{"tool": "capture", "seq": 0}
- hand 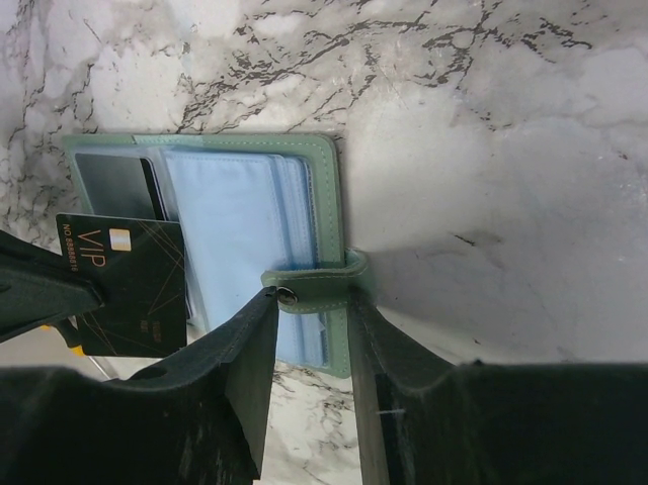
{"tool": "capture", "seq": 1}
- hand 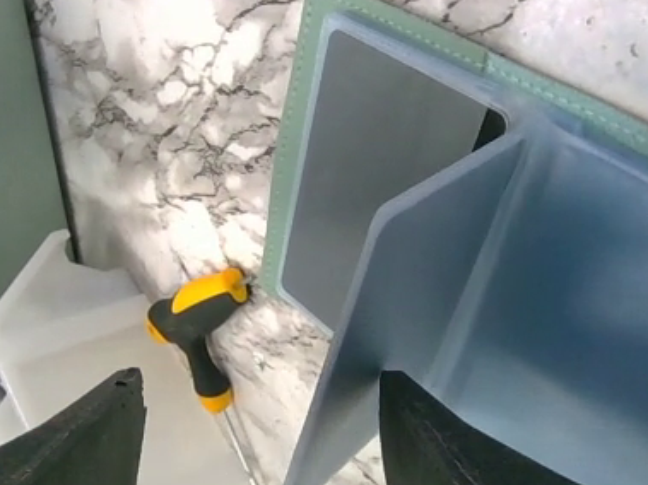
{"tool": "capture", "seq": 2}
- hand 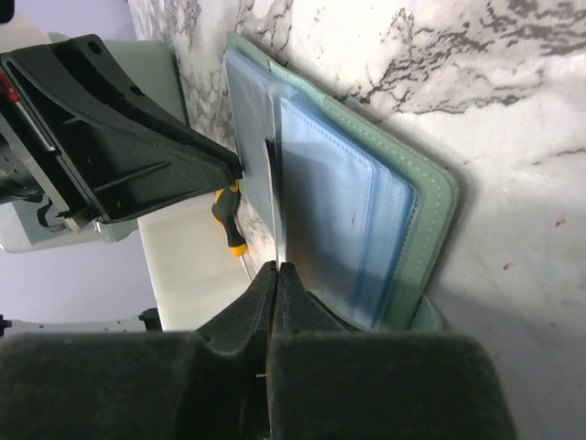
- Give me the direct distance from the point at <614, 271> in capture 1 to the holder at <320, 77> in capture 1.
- Roughly 0.090 metres.
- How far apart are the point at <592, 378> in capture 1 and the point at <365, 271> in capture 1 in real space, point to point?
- Roughly 0.063 metres.
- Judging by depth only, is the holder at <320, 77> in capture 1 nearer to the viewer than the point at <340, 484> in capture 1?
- Yes.
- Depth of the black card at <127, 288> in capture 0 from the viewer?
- Roughly 0.192 metres.
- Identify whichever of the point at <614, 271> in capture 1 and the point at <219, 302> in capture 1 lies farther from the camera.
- The point at <219, 302> in capture 1.
